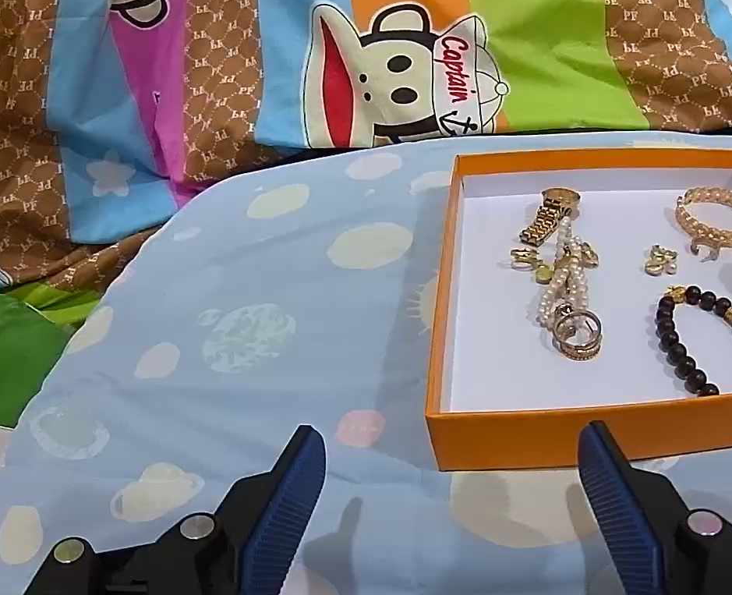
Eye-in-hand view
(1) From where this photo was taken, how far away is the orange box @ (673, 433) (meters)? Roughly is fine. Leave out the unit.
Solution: 0.12
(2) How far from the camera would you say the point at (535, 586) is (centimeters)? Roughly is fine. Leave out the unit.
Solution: 12
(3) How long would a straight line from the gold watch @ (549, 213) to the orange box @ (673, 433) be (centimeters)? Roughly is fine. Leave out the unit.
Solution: 16
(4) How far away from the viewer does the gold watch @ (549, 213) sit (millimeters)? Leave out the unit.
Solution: 253
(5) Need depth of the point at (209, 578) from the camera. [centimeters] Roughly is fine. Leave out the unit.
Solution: 7
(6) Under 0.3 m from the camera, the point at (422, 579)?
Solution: yep
